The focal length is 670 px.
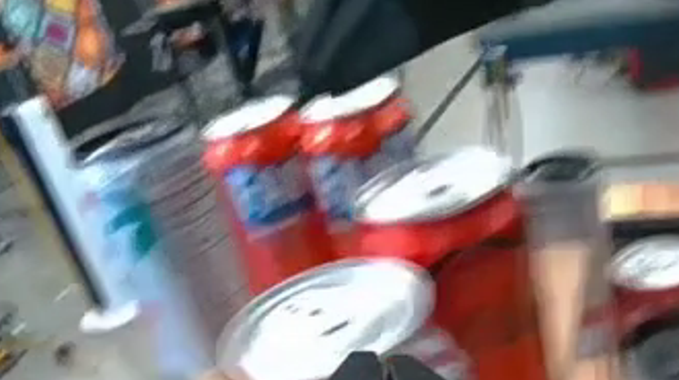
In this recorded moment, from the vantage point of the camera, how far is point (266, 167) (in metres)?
0.385

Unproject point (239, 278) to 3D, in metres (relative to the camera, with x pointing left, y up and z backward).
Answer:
(0.046, -0.041, -0.304)

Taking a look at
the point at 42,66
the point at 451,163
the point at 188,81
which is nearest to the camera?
the point at 451,163

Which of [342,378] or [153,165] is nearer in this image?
[342,378]

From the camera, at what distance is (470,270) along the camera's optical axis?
0.711 ft

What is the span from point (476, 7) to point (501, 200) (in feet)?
0.205

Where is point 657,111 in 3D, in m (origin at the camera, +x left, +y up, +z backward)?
(-1.470, 0.354, -3.178)

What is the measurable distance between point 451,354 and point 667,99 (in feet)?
11.466

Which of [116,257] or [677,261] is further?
[677,261]

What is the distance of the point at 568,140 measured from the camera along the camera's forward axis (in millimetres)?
3151

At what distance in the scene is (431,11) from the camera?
0.188 metres

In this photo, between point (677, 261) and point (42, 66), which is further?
point (42, 66)

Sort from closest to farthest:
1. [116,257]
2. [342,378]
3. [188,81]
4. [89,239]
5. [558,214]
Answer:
[342,378]
[116,257]
[558,214]
[89,239]
[188,81]

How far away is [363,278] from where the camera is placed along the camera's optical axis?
0.603ft

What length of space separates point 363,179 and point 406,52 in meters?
0.177

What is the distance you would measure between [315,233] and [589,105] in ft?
10.978

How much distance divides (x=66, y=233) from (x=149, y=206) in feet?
8.043

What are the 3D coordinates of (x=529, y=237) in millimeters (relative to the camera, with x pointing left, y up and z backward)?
(-66, -17, -233)

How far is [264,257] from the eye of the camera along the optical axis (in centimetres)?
40.8

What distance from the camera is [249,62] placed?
465.3 centimetres

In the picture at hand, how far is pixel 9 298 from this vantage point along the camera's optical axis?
3157mm

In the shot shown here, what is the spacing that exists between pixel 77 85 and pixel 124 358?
3.325 meters

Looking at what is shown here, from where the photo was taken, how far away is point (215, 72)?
4.650 m
